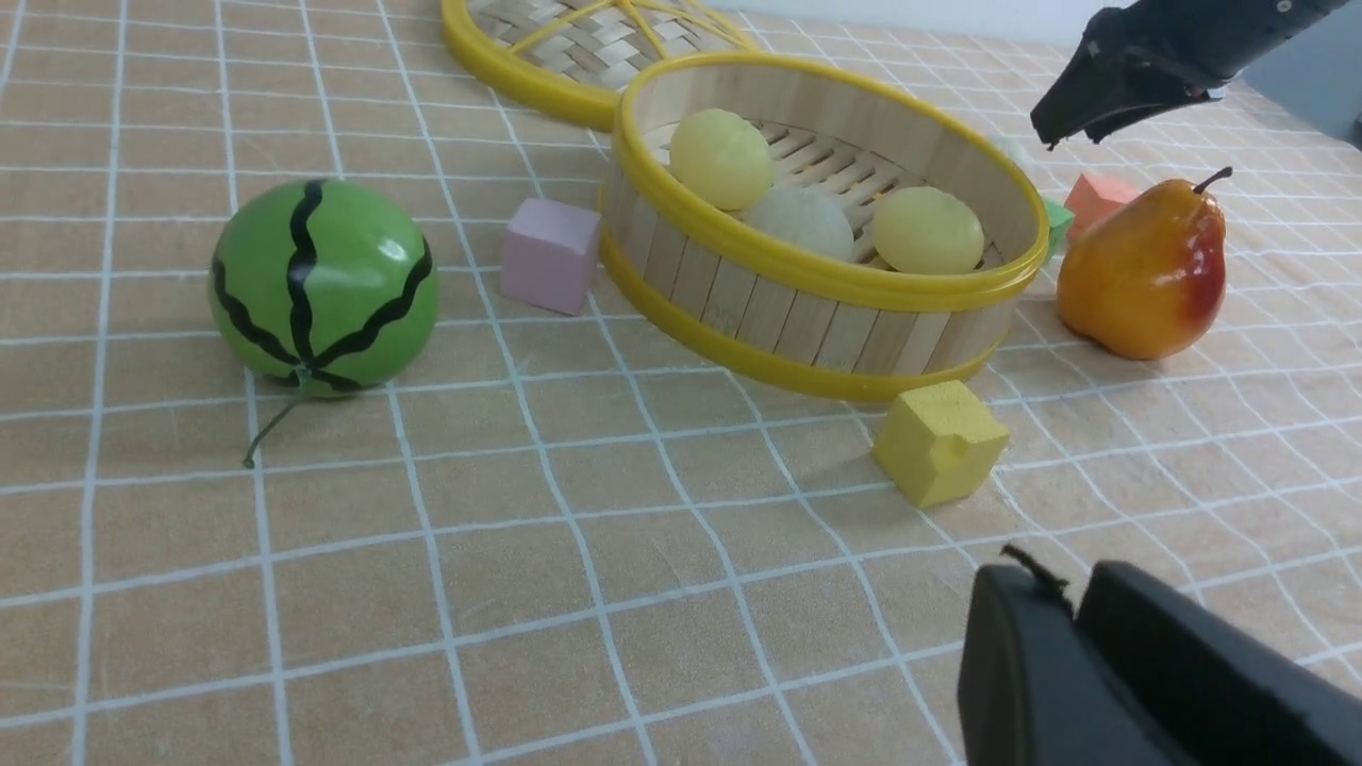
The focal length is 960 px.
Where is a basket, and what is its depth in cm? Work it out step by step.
Pixel: (844, 331)
Edges: (612, 162), (1019, 298)
Apparent size = sqrt((1019 - 612)^2 + (298 - 162)^2) = 429 px
Real size: about 19.5 cm
Distance = focal length * real size / apparent size = 960 * 19.5 / 429 = 43.6 cm
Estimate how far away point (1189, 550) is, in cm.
42.3
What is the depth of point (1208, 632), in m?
0.099
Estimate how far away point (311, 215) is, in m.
0.318
